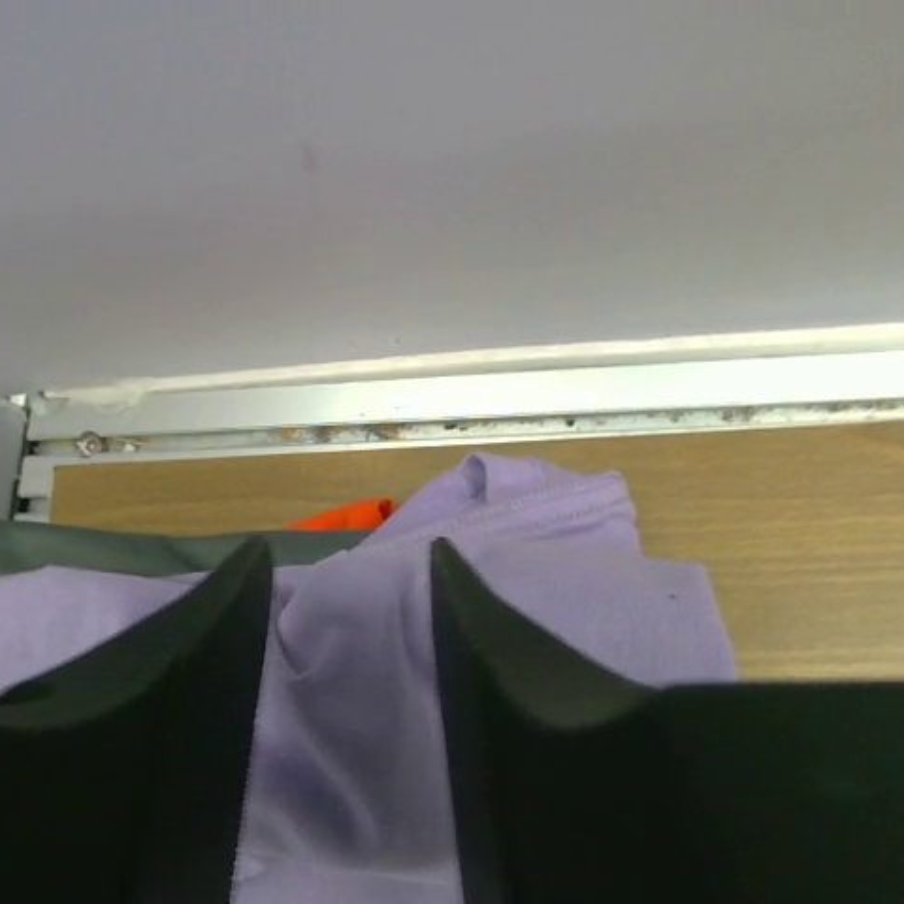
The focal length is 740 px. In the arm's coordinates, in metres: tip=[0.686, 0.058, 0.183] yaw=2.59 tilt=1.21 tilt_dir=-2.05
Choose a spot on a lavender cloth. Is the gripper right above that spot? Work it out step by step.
Lavender cloth: pixel (345, 810)
Going straight down, the gripper lands at: (392, 593)
Offset right in the image ≈ -0.013 m
Offset up in the image ≈ -0.054 m
Image right, in the arm's axes = (cos(yaw), sin(yaw)) = (cos(2.59), sin(2.59)) = (-0.852, 0.524)
Image up, in the arm's axes = (-sin(yaw), cos(yaw)) = (-0.524, -0.852)
Move = offset right * image right + offset up * image up = -0.013 * (-0.852, 0.524) + (-0.054) * (-0.524, -0.852) = (0.039, 0.039) m
New position = tip + move = (0.686, 0.058) + (0.039, 0.039) = (0.725, 0.097) m
Distance to move = sqrt(0.039^2 + 0.039^2) = 0.055 m
Lined up (within 0.02 m)? 0.055 >= 0.02, so no
